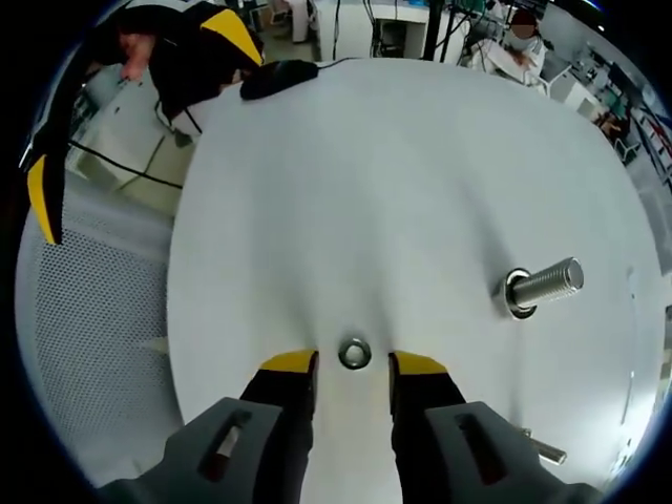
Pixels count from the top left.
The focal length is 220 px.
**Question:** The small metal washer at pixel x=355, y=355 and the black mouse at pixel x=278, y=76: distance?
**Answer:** I get 12.1 in.

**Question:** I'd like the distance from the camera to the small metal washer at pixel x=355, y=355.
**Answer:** I'd say 4.8 in.

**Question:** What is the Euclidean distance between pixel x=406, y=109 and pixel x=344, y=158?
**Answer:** Straight line: 4.1 in.

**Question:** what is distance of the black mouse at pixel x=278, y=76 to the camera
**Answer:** Somewhere near 8.0 in.

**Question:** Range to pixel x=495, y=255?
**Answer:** The camera is 5.5 in from pixel x=495, y=255.

